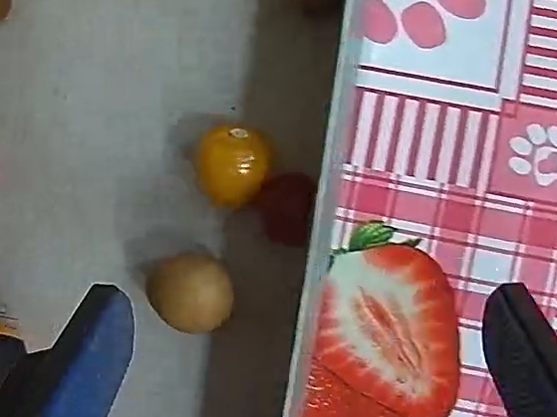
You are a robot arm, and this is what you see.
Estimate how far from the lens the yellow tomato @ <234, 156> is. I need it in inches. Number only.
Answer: 6.9
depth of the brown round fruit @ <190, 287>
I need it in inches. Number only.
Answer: 6.8
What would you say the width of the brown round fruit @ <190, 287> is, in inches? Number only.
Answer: 1.0
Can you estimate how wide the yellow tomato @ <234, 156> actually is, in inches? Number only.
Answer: 0.8
